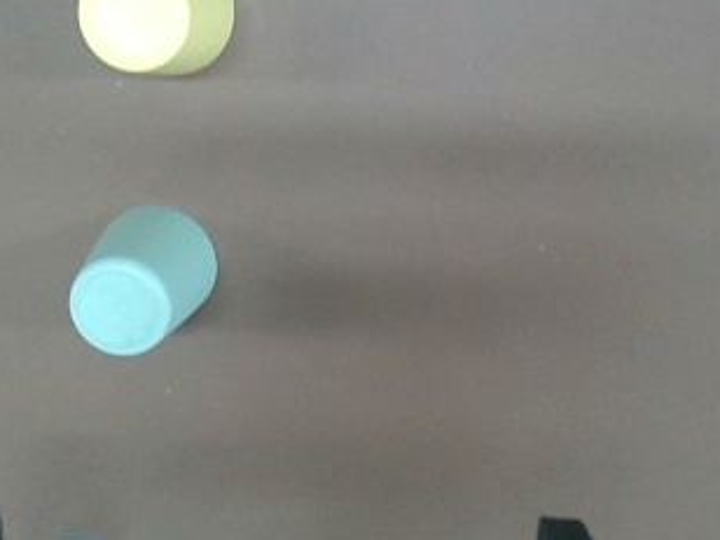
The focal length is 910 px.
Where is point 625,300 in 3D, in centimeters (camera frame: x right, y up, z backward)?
(16.4, -1.8, -56.6)

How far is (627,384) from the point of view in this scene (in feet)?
1.914

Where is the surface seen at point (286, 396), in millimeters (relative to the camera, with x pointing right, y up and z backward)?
(-48, -81, -593)

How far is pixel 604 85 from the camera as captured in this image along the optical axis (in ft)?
1.726

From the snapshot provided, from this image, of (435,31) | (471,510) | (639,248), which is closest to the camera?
(435,31)

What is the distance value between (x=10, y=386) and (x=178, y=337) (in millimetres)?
120

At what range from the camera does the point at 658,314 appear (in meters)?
0.568

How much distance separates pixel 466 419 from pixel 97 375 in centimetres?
24.2

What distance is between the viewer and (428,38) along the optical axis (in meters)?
0.521

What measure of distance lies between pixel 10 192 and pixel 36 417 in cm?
15.3

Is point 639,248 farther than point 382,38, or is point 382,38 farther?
point 639,248

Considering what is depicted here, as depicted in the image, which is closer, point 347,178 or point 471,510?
point 347,178

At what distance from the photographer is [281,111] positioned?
0.536 m

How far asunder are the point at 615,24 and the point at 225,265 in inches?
10.80

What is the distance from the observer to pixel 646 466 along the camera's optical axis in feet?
1.972

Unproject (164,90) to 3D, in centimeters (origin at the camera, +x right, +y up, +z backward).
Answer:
(-11.7, 10.8, -53.4)

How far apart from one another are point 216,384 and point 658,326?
28.2 cm

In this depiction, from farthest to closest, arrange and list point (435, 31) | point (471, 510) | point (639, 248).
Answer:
point (471, 510), point (639, 248), point (435, 31)

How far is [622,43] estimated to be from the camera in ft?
1.701

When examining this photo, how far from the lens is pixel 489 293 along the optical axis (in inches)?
22.33

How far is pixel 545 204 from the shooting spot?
1.801ft

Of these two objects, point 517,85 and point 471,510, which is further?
point 471,510

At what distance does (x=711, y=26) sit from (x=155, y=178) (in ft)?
1.116
